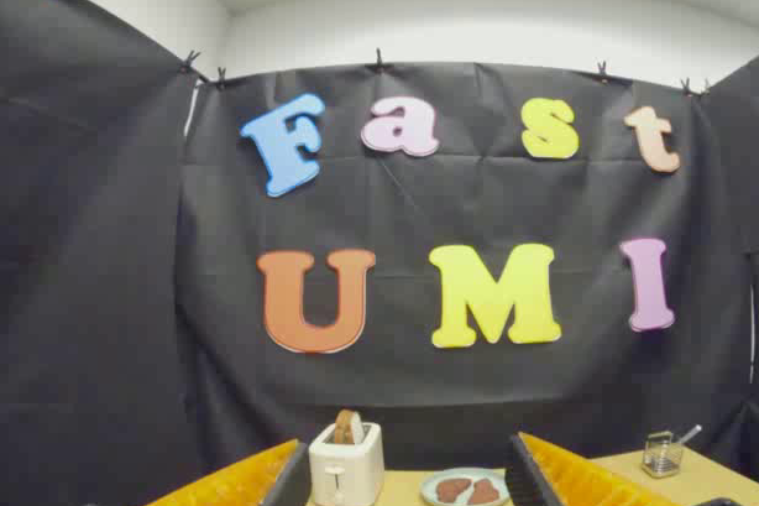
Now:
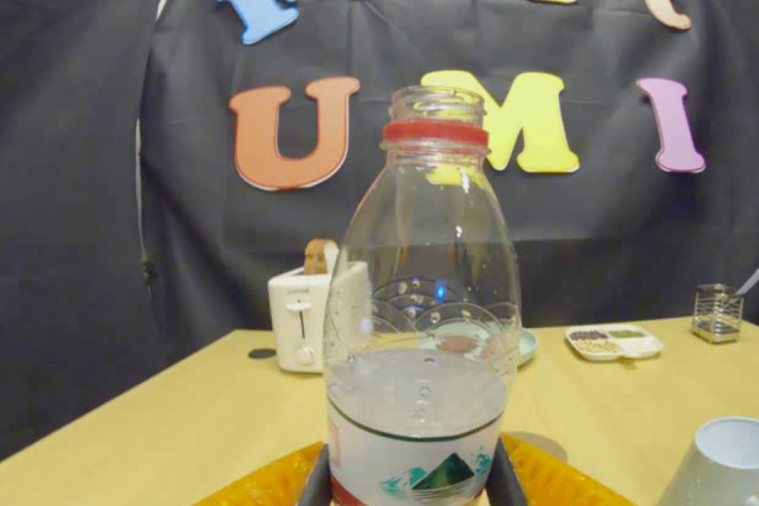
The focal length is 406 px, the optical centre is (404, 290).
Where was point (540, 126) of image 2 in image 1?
[530, 299]
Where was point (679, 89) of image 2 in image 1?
[658, 247]
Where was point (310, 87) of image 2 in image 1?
[332, 257]
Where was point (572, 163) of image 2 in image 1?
[555, 333]
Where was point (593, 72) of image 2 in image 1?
[582, 235]
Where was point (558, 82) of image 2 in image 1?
[549, 252]
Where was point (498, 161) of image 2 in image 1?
[492, 335]
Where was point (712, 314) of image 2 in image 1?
[658, 455]
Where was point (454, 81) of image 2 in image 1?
[458, 257]
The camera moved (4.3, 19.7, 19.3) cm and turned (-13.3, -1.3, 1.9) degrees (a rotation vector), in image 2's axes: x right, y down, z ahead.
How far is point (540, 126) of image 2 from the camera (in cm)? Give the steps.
Match in image 1: (530, 299)
Lens distortion: too large to triangulate
Depth ~ 80.2 cm
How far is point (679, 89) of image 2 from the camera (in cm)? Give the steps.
Match in image 1: (658, 247)
Lens distortion: too large to triangulate
Depth ~ 77.5 cm
